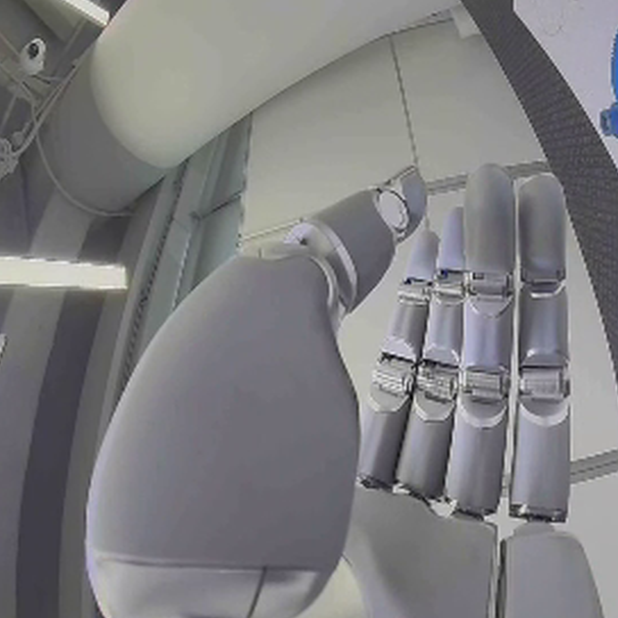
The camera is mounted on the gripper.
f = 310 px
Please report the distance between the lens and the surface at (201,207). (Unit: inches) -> about 82.0 in
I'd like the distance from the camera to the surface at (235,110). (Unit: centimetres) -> about 134.8 cm
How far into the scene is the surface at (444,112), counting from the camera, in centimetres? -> about 107.5 cm
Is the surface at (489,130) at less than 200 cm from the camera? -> yes
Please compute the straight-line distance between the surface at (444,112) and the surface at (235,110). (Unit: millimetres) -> about 945 mm
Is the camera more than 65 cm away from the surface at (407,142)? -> yes
